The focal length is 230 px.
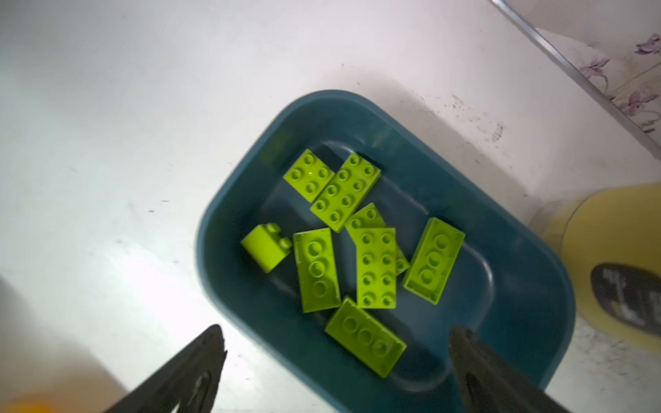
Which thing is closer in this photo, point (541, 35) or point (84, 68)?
point (84, 68)

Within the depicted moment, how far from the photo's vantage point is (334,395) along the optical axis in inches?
5.82

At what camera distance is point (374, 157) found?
8.23 inches

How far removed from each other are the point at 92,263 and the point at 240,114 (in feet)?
0.600

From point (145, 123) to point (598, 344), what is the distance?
0.473 meters

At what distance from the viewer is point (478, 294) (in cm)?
21.6

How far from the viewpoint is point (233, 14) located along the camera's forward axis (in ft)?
0.746

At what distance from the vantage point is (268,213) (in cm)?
21.2

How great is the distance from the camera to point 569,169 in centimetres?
23.2

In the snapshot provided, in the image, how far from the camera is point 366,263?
0.196 meters

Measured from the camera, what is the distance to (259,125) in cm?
22.1

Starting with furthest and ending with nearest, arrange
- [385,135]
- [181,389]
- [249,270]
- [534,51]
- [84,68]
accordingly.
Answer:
1. [534,51]
2. [84,68]
3. [249,270]
4. [385,135]
5. [181,389]

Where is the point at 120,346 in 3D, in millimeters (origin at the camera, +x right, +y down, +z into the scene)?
(-190, 117, 204)

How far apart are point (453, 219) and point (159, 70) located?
30.2 centimetres

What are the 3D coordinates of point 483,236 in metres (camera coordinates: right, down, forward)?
(0.122, 0.024, 0.191)

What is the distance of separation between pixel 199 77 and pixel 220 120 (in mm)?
45

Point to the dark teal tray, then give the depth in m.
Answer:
(214, 221), 0.154 m

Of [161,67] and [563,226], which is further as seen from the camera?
[161,67]
